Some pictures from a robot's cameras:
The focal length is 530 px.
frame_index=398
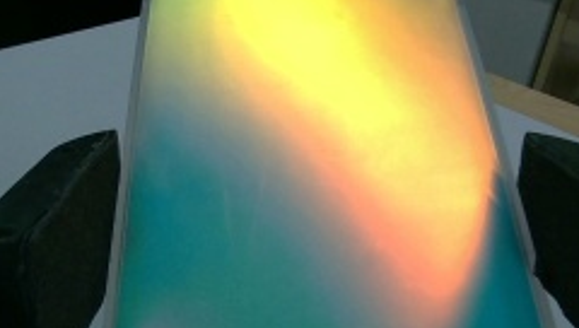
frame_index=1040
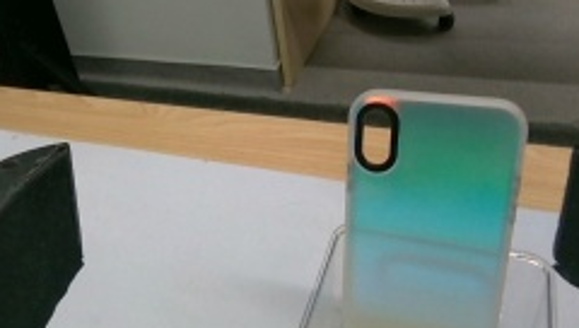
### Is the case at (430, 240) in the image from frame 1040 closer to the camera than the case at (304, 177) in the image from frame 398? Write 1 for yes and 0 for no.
0

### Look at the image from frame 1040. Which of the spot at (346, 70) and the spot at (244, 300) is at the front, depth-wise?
spot at (244, 300)

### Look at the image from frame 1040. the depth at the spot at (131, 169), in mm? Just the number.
438

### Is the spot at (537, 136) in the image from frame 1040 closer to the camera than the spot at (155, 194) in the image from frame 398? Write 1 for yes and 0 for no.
0

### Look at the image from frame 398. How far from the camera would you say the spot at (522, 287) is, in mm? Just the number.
80

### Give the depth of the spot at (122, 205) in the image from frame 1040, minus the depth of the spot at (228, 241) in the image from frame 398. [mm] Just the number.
324

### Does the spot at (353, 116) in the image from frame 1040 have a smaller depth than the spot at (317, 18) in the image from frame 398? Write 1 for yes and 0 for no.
0

